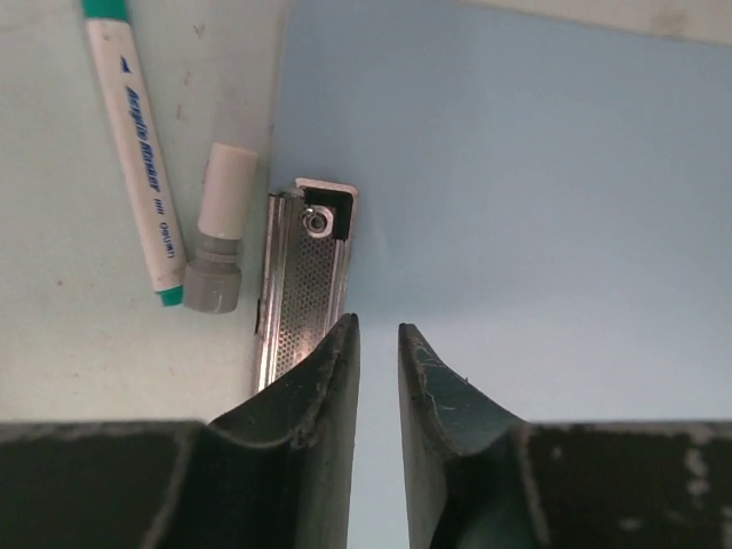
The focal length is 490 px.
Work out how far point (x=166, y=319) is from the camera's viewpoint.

~0.19 meters

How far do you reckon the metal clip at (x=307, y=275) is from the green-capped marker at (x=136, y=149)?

~0.07 meters

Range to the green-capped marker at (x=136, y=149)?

~0.16 meters

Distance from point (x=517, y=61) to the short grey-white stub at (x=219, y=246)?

~0.11 meters

